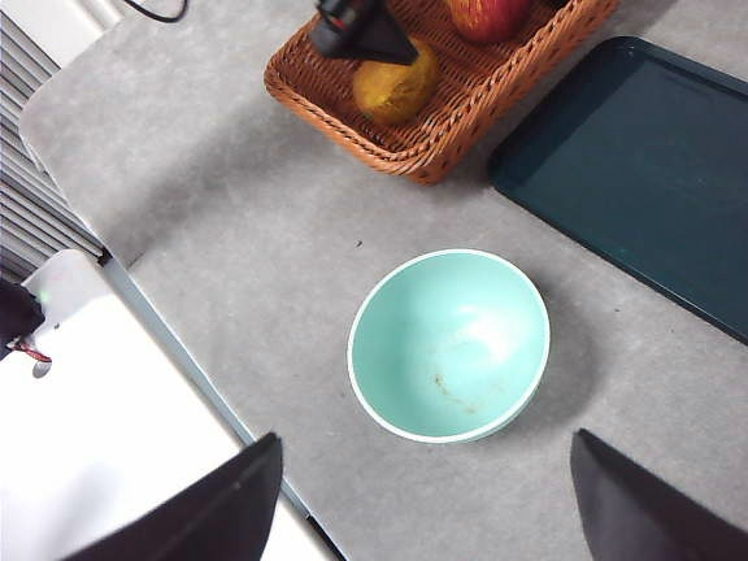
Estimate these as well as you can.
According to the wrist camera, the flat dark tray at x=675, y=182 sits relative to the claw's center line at 9mm up.
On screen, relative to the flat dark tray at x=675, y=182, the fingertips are lower.
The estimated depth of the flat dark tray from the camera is 395mm.
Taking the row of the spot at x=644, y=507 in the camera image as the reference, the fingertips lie above it.
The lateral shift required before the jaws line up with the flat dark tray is 168mm right.
